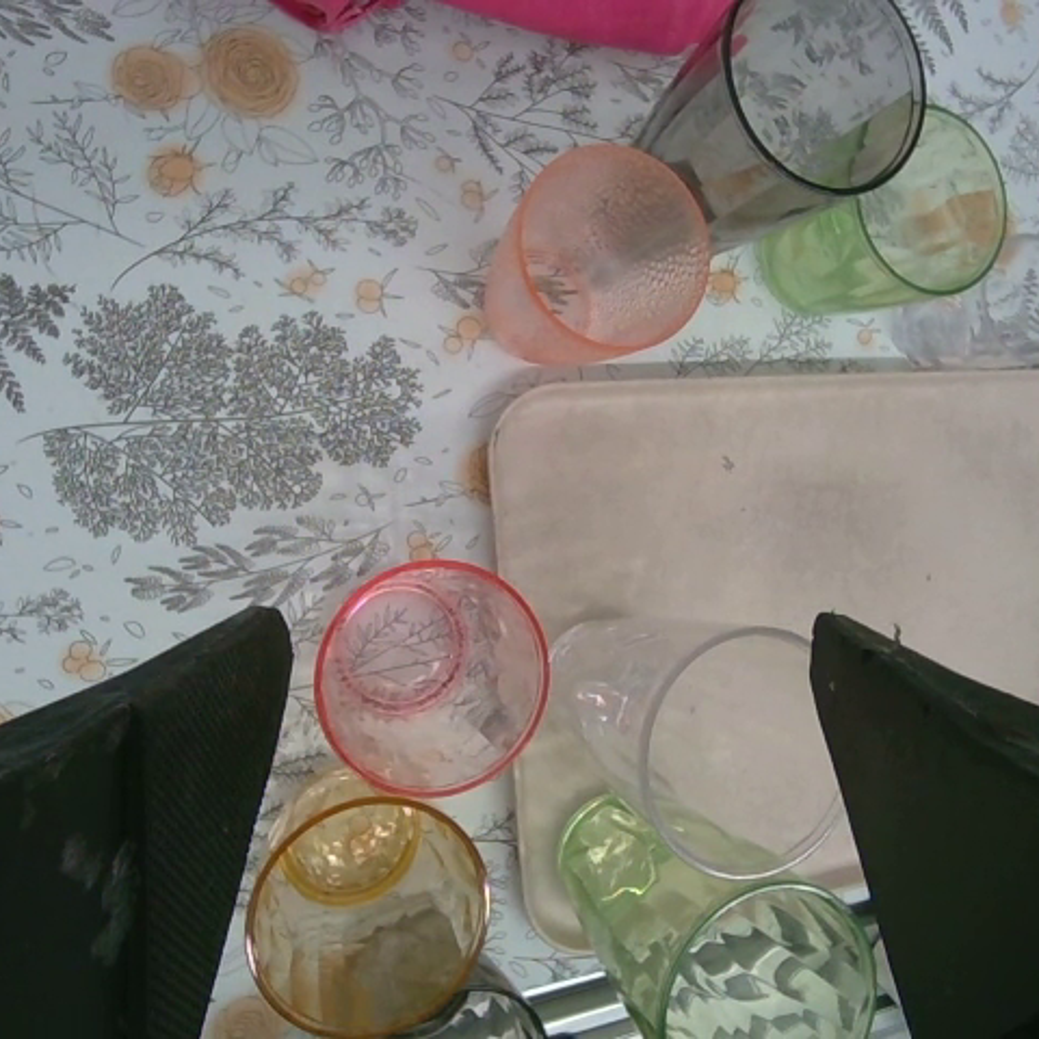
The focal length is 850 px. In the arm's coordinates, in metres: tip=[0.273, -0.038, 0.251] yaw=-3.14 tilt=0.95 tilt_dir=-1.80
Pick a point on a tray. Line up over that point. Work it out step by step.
Tray: pixel (929, 507)
Spot straight below the gripper: (383, 586)
Offset right in the image ~ 0.302 m
Offset up in the image ~ 0.042 m
Image right, in the arm's axes = (cos(yaw), sin(yaw)) = (cos(-3.14), sin(-3.14)) = (-1.000, -0.002)
Image up, in the arm's axes = (-sin(yaw), cos(yaw)) = (0.002, -1.000)
Move = offset right * image right + offset up * image up = 0.302 * (-1.000, -0.002) + 0.042 * (0.002, -1.000) = (-0.302, -0.043) m
Target = tip + move = (0.273, -0.038) + (-0.302, -0.043) = (-0.029, -0.081) m
Distance to move = sqrt((-0.302)**2 + (-0.043)**2) = 0.305 m
Lined up to begin with (within 0.02 m)? 0.305 >= 0.02, so no
